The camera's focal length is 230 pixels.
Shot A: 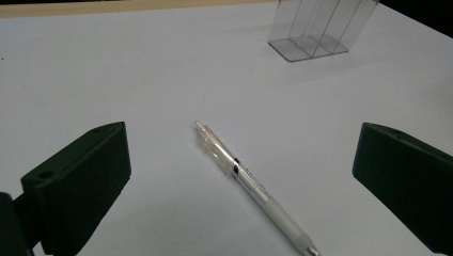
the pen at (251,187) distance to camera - 7.2 inches.
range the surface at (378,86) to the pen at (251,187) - 9.9 inches.
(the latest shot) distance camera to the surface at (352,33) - 13.7 inches.
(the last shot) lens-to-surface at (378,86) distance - 12.3 inches.
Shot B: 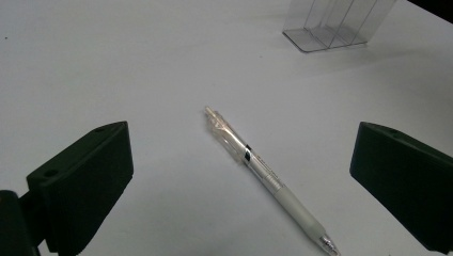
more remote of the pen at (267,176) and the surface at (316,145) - The surface at (316,145).
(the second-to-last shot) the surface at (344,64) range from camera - 13.3 inches.
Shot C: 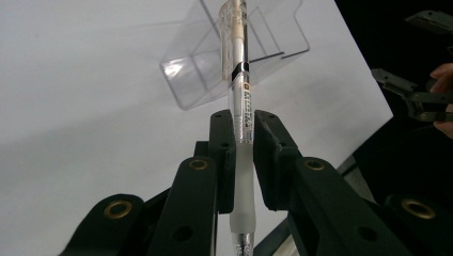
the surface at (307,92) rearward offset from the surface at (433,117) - 5.2 inches.
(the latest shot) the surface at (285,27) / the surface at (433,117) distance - 7.3 inches.
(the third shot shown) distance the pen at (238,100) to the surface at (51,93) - 6.6 inches.
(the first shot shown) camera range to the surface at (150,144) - 7.9 inches.
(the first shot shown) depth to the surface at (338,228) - 6.8 inches.
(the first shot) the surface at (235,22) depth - 15.1 inches.
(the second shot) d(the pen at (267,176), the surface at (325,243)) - 2.2 inches.
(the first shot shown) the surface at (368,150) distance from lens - 3.4 inches.
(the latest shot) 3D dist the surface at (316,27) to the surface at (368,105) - 7.7 inches.
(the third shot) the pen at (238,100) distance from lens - 4.3 inches.
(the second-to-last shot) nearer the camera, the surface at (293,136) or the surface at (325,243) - The surface at (325,243).
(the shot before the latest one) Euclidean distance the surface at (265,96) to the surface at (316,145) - 2.8 inches.
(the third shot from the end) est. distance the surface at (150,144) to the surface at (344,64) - 11.6 inches.
